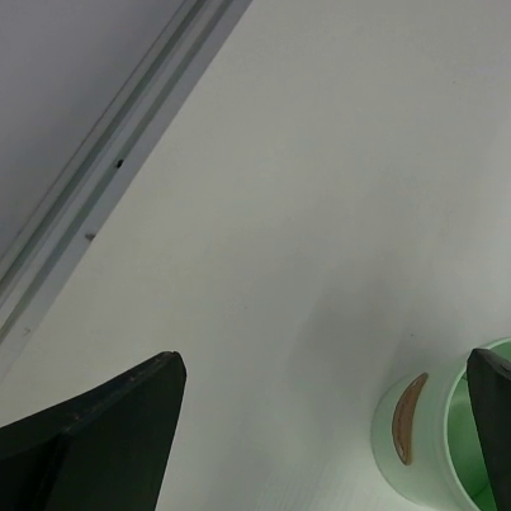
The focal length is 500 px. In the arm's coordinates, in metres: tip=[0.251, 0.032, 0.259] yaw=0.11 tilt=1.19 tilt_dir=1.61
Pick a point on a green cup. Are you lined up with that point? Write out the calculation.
Green cup: pixel (425, 444)
Where the gripper would land, going straight down: (278, 421)
Offset right in the image ≈ 0.072 m
Offset up in the image ≈ -0.020 m
Image right, in the arm's axes = (cos(yaw), sin(yaw)) = (cos(0.11), sin(0.11)) = (0.994, 0.110)
Image up, in the arm's axes = (-sin(yaw), cos(yaw)) = (-0.110, 0.994)
Move = offset right * image right + offset up * image up = 0.072 * (0.994, 0.110) + (-0.020) * (-0.110, 0.994) = (0.074, -0.012) m
Goal = tip + move = (0.251, 0.032) + (0.074, -0.012) = (0.325, 0.020) m
Length of the move = sqrt(0.074^2 + (-0.012)^2) = 0.075 m
Lined up (within 0.02 m)? 0.075 >= 0.02, so no
